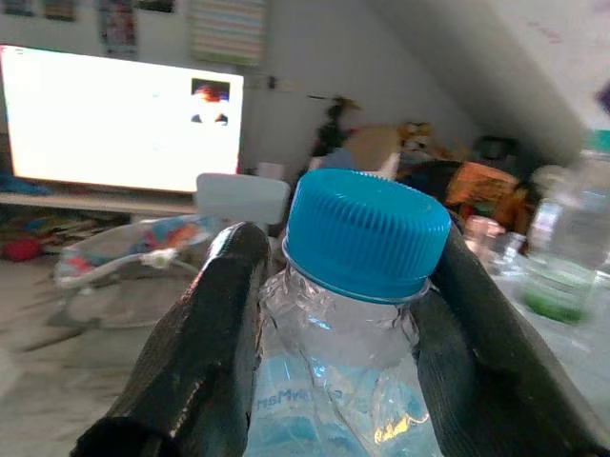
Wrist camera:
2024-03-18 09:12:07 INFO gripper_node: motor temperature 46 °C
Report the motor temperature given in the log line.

46 °C

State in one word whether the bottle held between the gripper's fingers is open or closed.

Closed

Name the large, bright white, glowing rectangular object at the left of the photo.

A screen

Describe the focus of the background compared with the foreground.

Background blurry, foreground sharper

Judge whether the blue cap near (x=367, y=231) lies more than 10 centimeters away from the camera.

no

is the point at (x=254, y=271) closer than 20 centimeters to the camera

yes

